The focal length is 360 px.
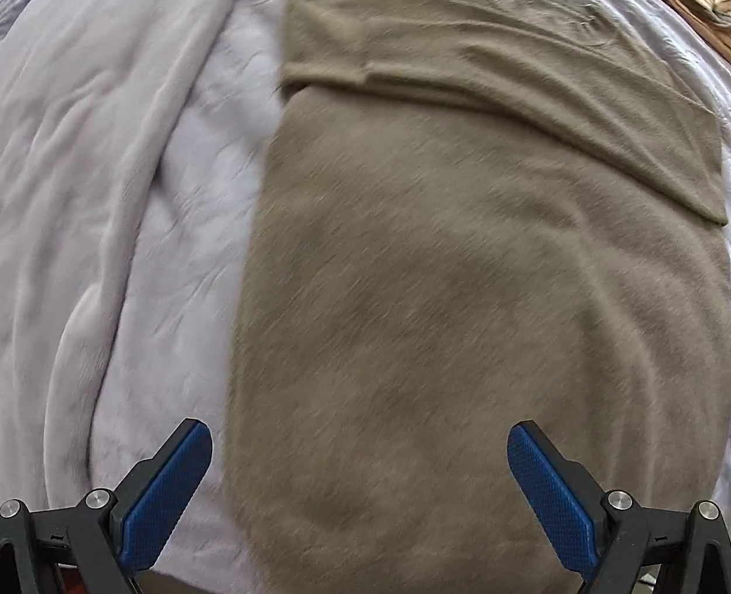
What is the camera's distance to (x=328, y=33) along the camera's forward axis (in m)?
0.23

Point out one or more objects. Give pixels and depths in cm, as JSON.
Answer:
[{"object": "lilac bed cover", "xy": [63, 183], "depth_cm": 19.9}]

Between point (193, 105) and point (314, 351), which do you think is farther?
point (193, 105)

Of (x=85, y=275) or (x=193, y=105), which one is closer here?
(x=85, y=275)

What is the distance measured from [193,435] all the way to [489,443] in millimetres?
149

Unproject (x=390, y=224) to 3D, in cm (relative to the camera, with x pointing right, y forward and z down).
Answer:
(1.4, 19.9, -4.1)

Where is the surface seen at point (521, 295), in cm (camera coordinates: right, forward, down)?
(8.9, 19.4, -0.2)

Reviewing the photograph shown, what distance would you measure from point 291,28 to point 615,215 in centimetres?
28.2

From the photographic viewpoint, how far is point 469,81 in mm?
220

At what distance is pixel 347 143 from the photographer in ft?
0.69

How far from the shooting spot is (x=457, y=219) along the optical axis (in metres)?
0.20

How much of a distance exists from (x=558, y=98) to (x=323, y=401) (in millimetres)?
274

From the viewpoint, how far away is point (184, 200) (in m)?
0.21

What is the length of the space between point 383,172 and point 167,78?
192mm

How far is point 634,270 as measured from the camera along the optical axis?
0.20 metres

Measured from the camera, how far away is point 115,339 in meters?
0.19

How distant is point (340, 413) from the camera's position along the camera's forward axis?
0.587ft

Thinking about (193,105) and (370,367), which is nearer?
(370,367)
